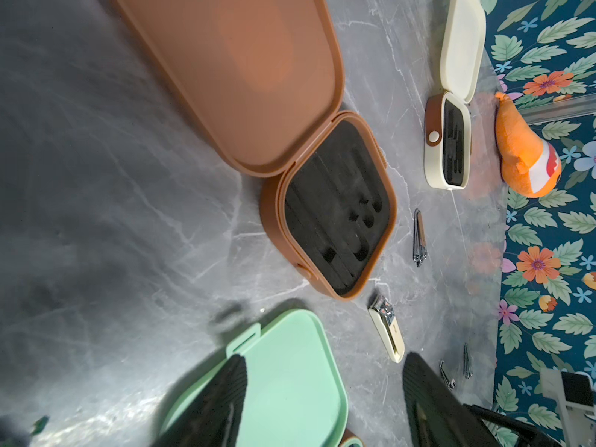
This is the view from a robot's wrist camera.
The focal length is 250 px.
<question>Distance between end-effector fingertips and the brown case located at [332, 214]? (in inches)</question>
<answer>3.9</answer>
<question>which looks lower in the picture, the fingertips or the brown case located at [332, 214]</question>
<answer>the fingertips</answer>
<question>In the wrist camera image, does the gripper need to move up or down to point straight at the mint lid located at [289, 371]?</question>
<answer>down</answer>
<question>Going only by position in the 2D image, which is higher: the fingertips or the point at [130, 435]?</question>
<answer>the fingertips</answer>
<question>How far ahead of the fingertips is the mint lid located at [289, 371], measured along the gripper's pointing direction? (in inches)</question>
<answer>1.9</answer>
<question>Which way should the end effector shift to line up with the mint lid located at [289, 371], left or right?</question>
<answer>left</answer>
